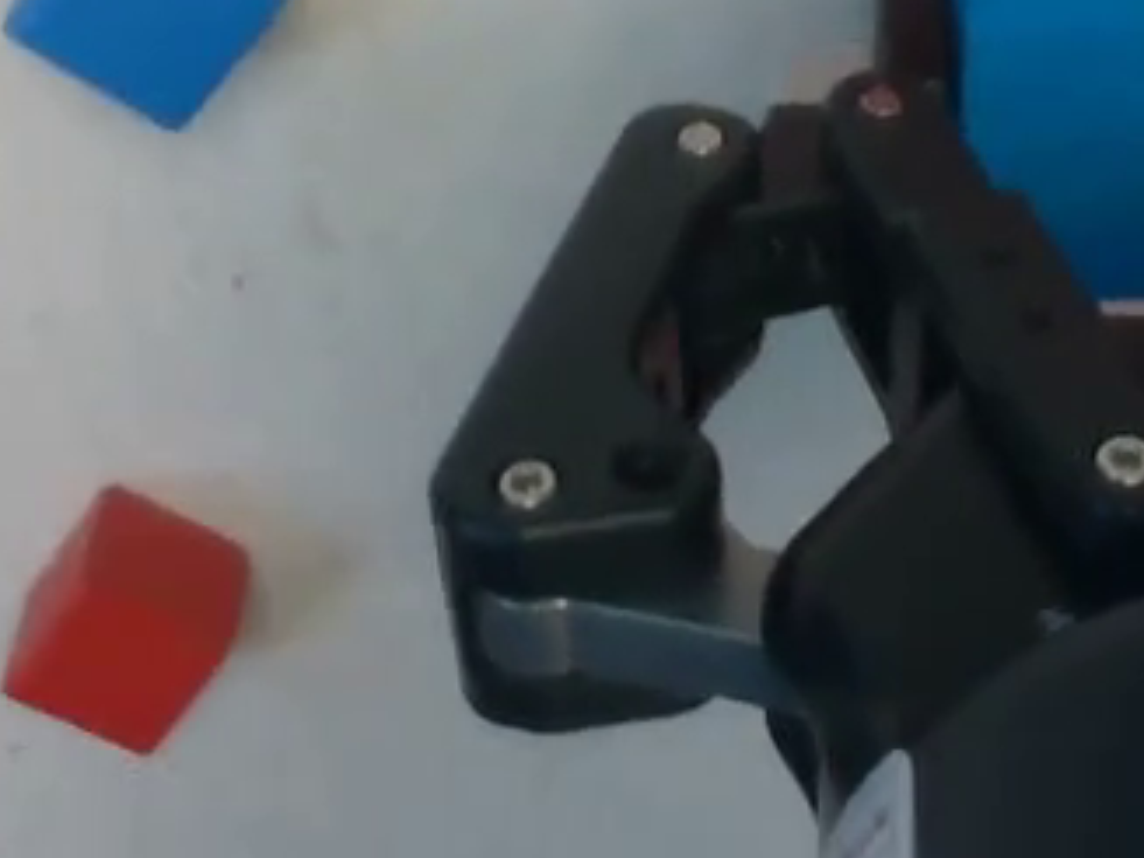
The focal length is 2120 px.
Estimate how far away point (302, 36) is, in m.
0.34
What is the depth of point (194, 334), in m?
0.37
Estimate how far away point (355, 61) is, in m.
0.35
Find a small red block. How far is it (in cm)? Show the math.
Pixel: (134, 604)
Endpoints: (77, 725), (182, 515)
Span in the image = sqrt((182 - 77)^2 + (725 - 515)^2) = 235 px
Actual span ≈ 4.0 cm
Distance from the camera = focal length * actual span / span in the image = 2120 * 4.0 / 235 = 36.1 cm
